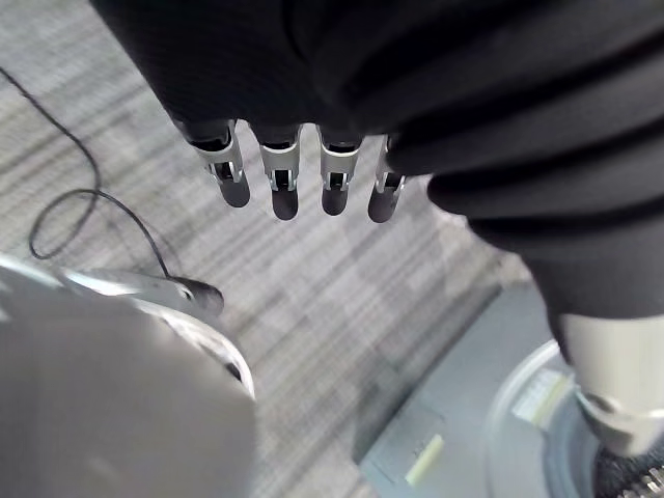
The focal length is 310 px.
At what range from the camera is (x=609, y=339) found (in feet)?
0.26

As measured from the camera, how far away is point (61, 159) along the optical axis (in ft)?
1.54

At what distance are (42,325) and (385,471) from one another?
62.7 cm

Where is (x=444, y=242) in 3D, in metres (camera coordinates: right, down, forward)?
(0.234, -0.038, 0.703)

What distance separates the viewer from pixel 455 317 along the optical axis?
70.5 cm

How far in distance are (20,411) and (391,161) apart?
0.18m

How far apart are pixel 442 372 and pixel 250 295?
1.427 feet

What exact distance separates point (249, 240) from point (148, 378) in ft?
1.32

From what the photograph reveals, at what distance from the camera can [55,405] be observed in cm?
14.0

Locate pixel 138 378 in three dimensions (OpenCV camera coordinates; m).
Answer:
(-0.112, 0.066, 0.174)

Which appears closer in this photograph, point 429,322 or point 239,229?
point 239,229

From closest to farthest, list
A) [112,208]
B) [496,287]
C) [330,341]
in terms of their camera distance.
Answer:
[112,208] → [330,341] → [496,287]

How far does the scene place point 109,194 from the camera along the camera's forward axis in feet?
1.61

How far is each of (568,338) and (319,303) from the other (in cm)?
53.1

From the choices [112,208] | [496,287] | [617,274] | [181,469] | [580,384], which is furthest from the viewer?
[496,287]

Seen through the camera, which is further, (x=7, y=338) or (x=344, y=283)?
(x=344, y=283)

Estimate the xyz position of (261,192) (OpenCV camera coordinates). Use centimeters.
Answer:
(-14.3, -12.2, 57.2)

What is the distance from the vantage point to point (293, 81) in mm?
72

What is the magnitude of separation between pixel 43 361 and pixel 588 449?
545 millimetres

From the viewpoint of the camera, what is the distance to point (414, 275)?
675 millimetres

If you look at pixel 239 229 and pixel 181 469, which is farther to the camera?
pixel 239 229

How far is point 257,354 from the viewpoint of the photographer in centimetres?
56.3

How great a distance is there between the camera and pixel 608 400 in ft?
0.37
